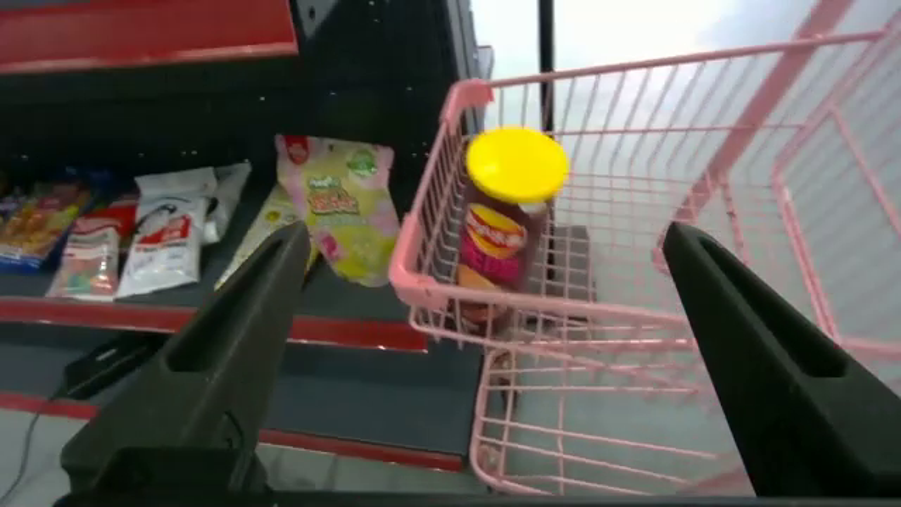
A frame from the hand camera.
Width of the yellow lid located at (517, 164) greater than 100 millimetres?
no
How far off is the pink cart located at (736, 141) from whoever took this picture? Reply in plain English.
The range from the camera to the pink cart located at (736, 141) is 584 millimetres.
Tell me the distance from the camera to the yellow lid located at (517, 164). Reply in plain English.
Relative to the camera, the yellow lid located at (517, 164) sits at a depth of 302 millimetres.
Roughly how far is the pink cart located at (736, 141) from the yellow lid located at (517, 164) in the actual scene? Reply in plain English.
Measured in 3D, the distance from the pink cart located at (736, 141) to the yellow lid located at (517, 164) is 438 millimetres.
